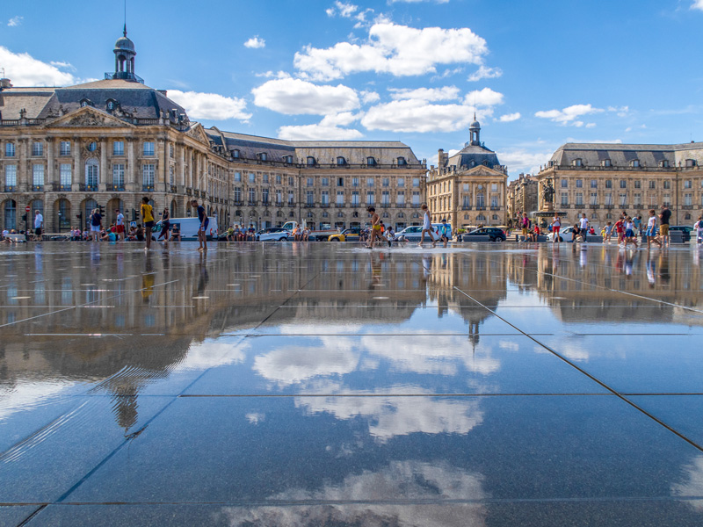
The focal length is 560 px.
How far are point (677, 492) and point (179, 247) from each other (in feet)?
82.1

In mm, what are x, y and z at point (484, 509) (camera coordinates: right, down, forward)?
(381, 705, 1581)

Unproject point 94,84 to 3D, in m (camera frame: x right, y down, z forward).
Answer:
(-27.25, -18.97, 59.36)

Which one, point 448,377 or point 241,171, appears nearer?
point 448,377

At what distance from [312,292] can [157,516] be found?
17.1 ft

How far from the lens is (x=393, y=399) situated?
8.11 feet

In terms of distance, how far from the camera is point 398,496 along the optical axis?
1.65 metres

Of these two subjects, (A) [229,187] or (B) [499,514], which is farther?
(A) [229,187]

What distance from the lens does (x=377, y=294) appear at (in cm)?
642

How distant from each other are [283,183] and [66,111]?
1183 inches

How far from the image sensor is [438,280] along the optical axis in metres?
8.18

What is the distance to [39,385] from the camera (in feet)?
8.81

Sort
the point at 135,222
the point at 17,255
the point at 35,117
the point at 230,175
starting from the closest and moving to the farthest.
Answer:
1. the point at 17,255
2. the point at 135,222
3. the point at 35,117
4. the point at 230,175

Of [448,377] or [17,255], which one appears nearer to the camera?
[448,377]

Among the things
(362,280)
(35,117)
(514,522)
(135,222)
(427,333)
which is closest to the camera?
(514,522)

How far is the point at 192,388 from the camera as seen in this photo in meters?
2.63

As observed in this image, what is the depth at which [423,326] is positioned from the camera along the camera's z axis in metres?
4.31

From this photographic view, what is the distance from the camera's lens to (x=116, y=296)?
20.5 feet

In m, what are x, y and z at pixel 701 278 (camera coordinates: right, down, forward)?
(5.46, 0.24, 8.57)

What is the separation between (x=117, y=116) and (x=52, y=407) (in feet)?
198

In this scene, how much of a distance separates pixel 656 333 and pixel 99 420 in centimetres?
364

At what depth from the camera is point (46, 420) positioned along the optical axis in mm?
2205

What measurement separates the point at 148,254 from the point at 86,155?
46.8m
